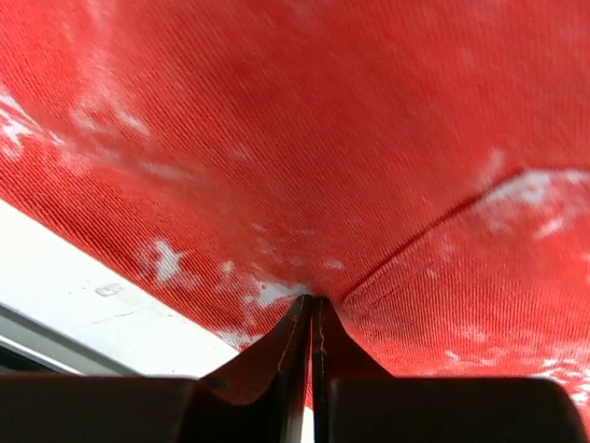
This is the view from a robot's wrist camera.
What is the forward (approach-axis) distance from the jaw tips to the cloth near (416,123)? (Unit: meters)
about 0.008 m
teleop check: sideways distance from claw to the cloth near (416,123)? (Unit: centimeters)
2.7 cm right
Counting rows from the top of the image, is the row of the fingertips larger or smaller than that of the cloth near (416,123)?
larger
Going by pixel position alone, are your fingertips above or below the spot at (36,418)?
above
